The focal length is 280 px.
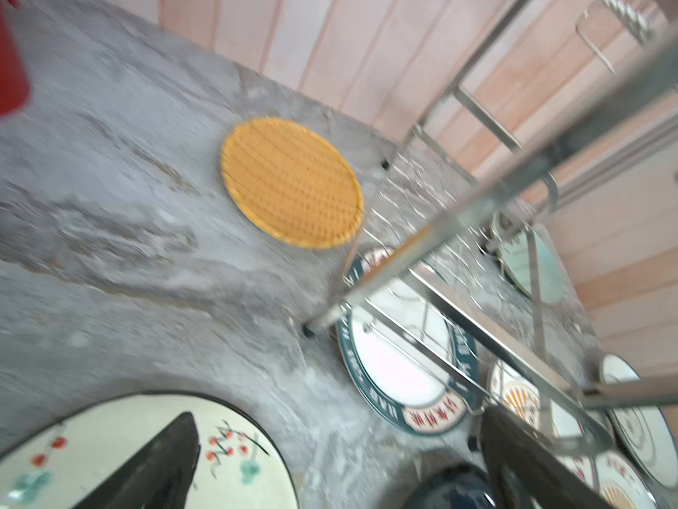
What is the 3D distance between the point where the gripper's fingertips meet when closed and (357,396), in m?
0.206

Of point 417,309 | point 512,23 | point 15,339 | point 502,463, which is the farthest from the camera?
point 512,23

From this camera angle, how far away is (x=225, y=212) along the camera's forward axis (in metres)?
0.303

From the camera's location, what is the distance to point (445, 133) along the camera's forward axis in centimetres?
58.5

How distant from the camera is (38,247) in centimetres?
21.2

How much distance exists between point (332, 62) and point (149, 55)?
0.251 m

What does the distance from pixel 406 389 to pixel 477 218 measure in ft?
0.758

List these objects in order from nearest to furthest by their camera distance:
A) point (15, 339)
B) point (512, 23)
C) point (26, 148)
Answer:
point (15, 339) → point (26, 148) → point (512, 23)

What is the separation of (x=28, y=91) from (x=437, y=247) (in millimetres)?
368

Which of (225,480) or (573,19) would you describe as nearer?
(225,480)

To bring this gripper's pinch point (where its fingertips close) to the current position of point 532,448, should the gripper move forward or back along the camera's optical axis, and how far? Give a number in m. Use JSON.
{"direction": "back", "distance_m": 0.021}

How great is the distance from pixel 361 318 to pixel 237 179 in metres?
0.194

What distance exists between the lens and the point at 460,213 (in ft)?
0.452

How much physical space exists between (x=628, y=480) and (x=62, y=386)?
69.5 centimetres

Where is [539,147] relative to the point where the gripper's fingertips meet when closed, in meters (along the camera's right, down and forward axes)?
(0.078, -0.091, 0.017)

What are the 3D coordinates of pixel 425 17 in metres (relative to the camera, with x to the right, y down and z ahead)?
(0.126, -0.322, 0.425)

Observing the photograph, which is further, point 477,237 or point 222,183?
point 477,237

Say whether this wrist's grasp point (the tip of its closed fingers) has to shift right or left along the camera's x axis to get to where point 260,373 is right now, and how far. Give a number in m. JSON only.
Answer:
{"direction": "left", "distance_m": 0.067}

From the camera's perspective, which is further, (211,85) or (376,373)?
(211,85)

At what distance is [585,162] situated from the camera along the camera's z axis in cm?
68.4

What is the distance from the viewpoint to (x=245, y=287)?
27.6cm

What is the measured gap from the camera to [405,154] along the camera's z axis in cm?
54.1

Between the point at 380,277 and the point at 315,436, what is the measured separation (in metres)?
0.154

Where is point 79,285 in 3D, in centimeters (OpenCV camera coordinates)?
(-19.5, 2.2, 21.4)

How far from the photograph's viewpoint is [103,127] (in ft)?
0.915

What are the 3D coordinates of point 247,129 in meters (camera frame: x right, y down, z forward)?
(-0.110, -0.139, 0.345)

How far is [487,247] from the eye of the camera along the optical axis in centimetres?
53.3
